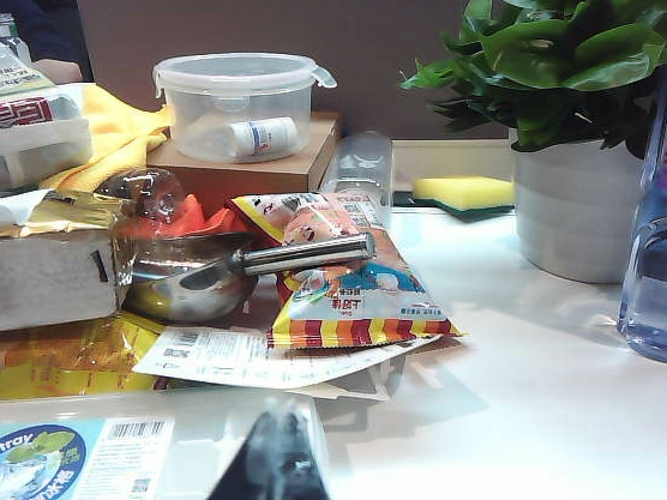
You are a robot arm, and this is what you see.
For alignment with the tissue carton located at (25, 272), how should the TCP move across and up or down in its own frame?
Left by 16.8 centimeters and down by 11.4 centimeters.

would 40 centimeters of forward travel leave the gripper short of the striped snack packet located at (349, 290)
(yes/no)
No.

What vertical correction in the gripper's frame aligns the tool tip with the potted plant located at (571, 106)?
Down by 4.9 centimeters.

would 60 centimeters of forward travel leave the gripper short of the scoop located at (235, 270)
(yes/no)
No.

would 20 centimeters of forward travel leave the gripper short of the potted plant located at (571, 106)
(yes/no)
Yes.

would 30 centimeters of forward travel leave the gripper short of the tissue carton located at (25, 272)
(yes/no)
No.

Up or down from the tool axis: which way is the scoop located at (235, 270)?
Down.

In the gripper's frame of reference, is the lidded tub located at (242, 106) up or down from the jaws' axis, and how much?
Down by 9.9 centimeters.

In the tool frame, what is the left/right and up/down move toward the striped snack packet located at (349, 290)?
Right by 2.0 centimeters and down by 16.0 centimeters.

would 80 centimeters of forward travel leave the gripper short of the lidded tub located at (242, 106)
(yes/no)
No.

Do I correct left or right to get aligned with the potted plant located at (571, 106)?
right

